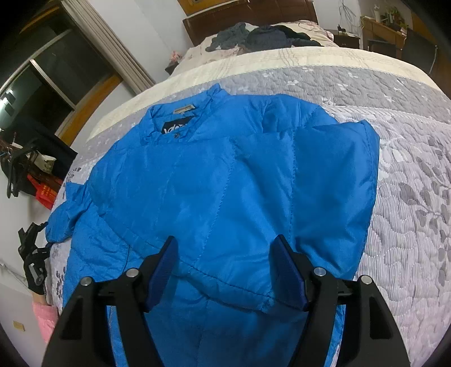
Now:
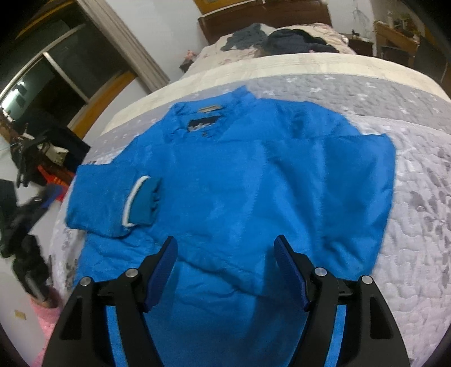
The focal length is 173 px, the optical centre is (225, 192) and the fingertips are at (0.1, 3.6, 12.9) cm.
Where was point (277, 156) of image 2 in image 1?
[245, 153]
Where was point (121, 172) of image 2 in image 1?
[99, 178]
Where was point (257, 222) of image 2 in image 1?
[225, 224]
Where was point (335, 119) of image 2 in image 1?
[310, 109]
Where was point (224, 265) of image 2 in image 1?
[189, 270]
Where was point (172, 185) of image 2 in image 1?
[144, 188]
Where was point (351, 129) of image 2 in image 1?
[328, 119]
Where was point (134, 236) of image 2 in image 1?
[111, 242]
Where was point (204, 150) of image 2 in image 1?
[175, 150]
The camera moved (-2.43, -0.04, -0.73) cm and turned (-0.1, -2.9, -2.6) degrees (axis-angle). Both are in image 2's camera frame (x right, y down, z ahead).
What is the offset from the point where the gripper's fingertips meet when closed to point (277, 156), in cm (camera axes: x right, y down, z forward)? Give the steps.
Match in image 1: (245, 153)
Lens distortion: too large to triangulate
Depth ≈ 17.1 cm
Right of the camera ≈ 5.4 cm
Down from the camera ≈ -3.7 cm
Offset = (right, down, depth) - fingertips = (5.4, -3.7, 17.1) - (0.1, 3.6, 12.9) = (5.3, -7.3, 4.2) cm
Between the fingers? no
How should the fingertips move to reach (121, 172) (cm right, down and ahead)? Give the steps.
Match in image 1: (99, 178)
Lens distortion: too large to triangulate
Depth ≈ 26.0 cm
Right of the camera ≈ -18.1 cm
Down from the camera ≈ -3.4 cm
Offset = (right, down, depth) - fingertips = (-18.1, -3.4, 26.0) - (0.1, 3.6, 12.9) = (-18.2, -7.0, 13.1) cm
Between the fingers? no
